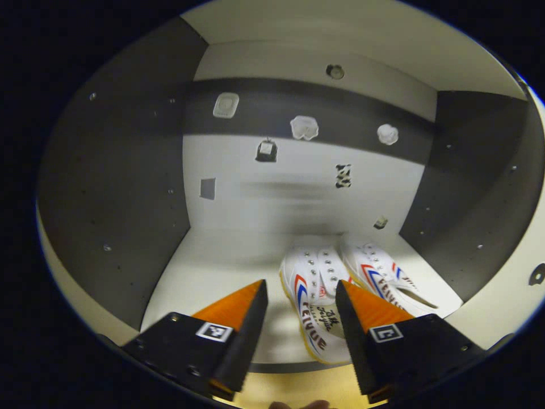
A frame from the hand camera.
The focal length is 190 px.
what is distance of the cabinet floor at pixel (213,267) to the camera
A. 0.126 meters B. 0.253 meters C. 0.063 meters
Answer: B
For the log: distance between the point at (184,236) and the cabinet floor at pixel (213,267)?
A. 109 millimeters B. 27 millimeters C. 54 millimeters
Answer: A
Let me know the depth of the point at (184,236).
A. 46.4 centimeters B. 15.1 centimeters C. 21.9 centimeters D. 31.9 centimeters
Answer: D
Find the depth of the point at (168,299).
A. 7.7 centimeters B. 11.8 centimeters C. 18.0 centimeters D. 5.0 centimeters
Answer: C
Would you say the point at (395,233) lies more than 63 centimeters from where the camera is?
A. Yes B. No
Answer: B
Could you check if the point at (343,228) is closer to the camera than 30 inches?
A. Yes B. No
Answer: A
